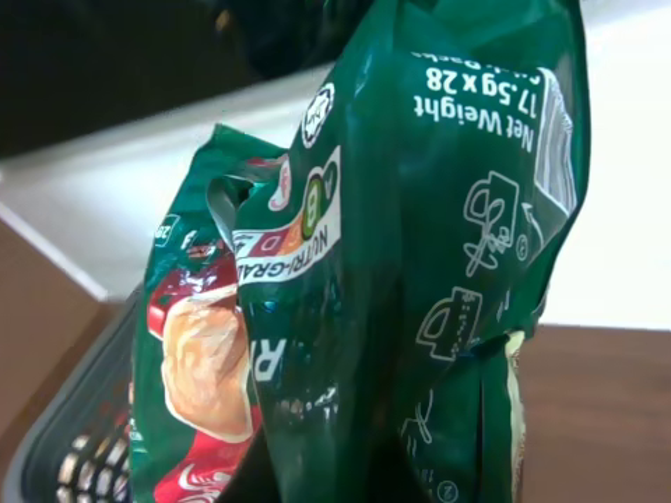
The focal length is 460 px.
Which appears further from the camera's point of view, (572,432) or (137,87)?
(137,87)

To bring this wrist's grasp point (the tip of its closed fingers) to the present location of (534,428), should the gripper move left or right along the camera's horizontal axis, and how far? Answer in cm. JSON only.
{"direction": "right", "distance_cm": 23.4}

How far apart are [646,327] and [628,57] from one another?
0.360m

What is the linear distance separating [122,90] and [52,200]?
13.36 inches

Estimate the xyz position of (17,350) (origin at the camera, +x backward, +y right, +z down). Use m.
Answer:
(-0.959, -0.684, 0.212)

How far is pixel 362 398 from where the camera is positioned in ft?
0.231

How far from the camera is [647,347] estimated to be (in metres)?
0.542

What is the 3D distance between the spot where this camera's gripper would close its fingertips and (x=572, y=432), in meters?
0.524

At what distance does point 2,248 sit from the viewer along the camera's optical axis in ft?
3.097

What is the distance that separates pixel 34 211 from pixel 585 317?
0.985m

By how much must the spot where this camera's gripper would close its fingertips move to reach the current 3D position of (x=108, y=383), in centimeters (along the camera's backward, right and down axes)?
(-41.4, -25.6, 11.5)

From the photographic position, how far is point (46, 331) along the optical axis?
1.012m

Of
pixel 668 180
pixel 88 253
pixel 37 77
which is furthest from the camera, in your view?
pixel 88 253

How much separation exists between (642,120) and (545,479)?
374 millimetres

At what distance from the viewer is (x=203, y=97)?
56.8cm

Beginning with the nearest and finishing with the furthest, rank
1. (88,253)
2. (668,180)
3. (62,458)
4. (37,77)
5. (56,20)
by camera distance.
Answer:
(668,180)
(62,458)
(56,20)
(37,77)
(88,253)

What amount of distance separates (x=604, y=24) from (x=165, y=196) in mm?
586

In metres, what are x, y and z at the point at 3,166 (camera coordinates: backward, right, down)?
(-0.824, -0.615, -0.157)

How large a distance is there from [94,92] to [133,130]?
0.085m

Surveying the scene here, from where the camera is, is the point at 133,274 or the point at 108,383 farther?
the point at 133,274

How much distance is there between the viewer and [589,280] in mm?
526

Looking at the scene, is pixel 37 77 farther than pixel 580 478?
Yes

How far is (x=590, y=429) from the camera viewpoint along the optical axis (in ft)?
1.661

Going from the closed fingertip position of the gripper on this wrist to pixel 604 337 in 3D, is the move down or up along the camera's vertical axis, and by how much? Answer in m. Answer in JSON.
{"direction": "down", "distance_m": 0.074}

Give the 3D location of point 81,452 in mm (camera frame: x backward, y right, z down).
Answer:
(-481, -273, 216)

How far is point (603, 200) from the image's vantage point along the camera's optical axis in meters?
0.439

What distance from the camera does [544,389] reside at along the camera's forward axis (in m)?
0.557
